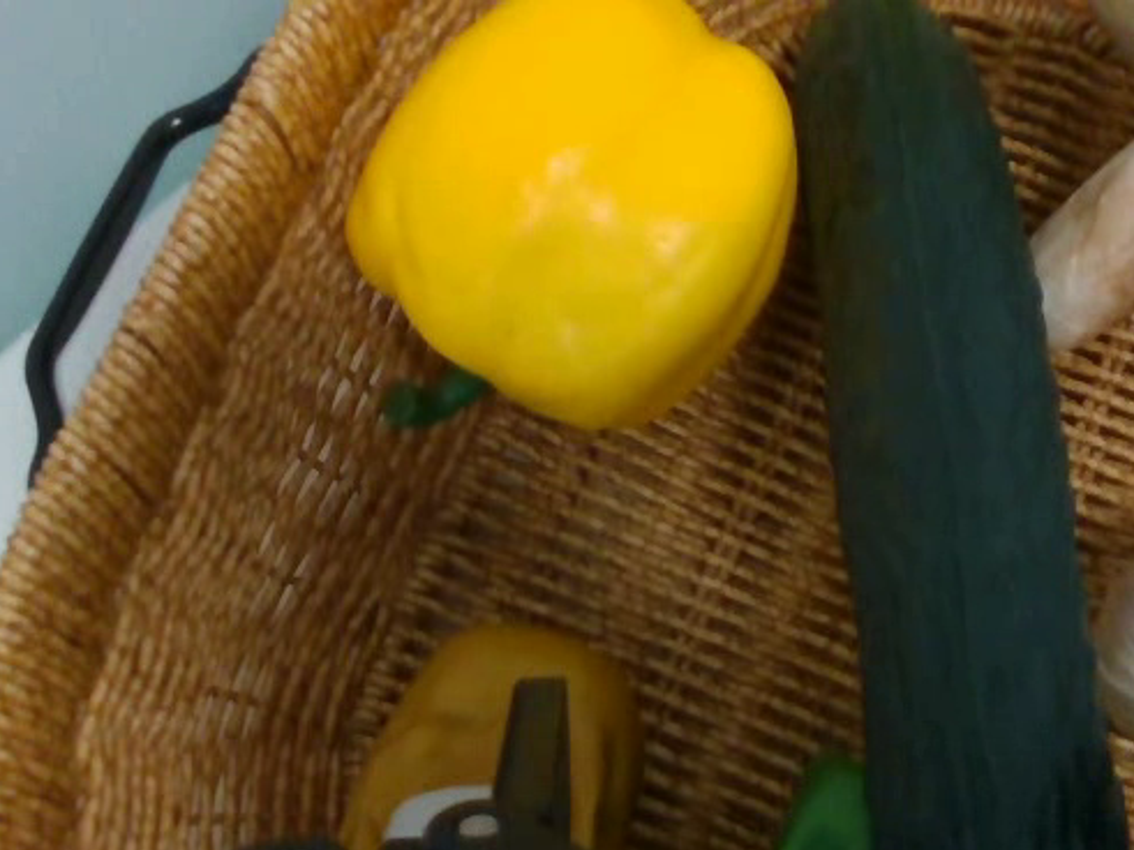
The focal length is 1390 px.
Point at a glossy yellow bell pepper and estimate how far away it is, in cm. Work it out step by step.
Pixel: (583, 202)
Endpoints: (417, 81), (759, 309)
Size in the image = sqrt((759 - 417)**2 + (309 - 81)**2) = 411 px
Actual size ~ 7.6 cm
Depth = focal length * actual size / size in the image = 1390 * 7.6 / 411 = 25.7 cm
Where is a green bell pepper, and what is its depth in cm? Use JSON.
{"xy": [825, 848], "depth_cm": 22.5}
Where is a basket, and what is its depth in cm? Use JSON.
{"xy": [158, 578], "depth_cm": 26.0}
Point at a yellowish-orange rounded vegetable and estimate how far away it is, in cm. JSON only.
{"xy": [472, 763], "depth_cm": 23.1}
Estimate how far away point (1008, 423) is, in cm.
22.5
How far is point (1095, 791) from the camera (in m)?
0.194
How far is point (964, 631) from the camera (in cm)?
20.4
